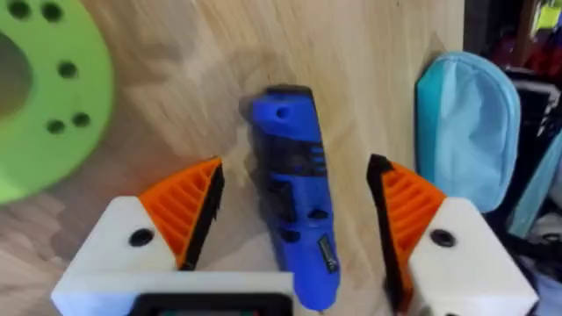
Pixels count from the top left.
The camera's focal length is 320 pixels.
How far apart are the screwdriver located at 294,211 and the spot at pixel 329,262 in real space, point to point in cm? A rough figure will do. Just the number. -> 5
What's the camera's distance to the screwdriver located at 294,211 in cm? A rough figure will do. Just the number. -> 21
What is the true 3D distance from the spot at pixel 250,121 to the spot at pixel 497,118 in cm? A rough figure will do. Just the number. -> 27
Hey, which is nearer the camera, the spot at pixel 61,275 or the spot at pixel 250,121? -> spot at pixel 61,275
